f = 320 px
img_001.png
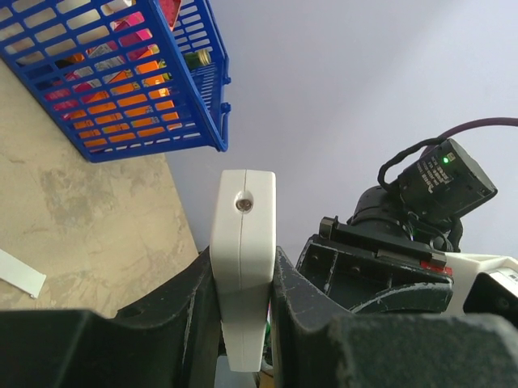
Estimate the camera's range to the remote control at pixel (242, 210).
0.101 m
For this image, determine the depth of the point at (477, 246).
0.762 m
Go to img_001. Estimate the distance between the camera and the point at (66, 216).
0.394 m
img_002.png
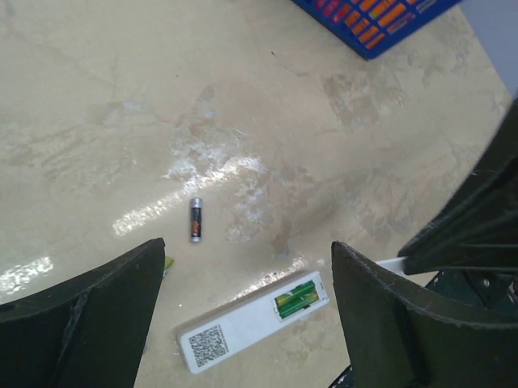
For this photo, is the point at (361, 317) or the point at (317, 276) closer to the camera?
the point at (361, 317)
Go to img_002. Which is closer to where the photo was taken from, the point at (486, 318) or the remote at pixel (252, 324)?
the point at (486, 318)
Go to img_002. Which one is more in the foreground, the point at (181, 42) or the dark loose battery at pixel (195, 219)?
the dark loose battery at pixel (195, 219)
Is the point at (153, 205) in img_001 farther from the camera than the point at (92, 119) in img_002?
yes
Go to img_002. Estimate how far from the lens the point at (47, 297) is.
0.080 m
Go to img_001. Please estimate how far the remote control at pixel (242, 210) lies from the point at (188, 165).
0.714 m
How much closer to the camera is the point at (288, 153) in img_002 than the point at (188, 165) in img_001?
0.423 m
